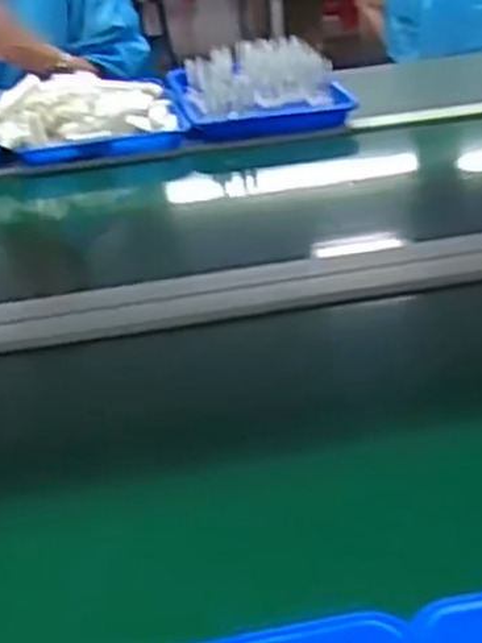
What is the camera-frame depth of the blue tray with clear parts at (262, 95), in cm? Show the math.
Edges: (181, 113), (352, 94)
Real span across the view ≈ 27.5 cm
Span in pixels = sqrt((352 - 181)^2 + (113 - 94)^2) = 172 px
Focal length ≈ 900 px
Distance from the camera = focal length * real span / span in pixels = 900 * 27.5 / 172 = 143.9 cm
